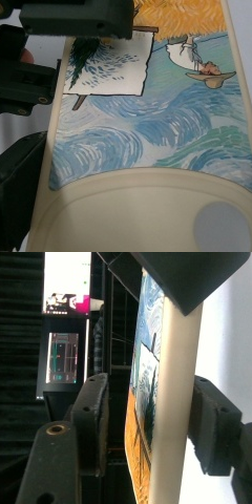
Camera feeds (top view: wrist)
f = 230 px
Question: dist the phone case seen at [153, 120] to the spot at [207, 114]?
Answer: 1.8 cm

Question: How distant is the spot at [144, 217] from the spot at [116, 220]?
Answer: 0.8 cm

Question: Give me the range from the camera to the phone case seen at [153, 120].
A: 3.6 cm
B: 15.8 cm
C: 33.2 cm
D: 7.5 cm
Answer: D

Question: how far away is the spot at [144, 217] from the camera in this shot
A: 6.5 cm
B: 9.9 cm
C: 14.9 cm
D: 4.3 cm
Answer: A

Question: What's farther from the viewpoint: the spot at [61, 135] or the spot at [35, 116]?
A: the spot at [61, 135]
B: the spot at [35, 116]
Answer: B

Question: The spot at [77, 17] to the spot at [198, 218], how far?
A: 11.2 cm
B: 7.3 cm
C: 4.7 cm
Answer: B

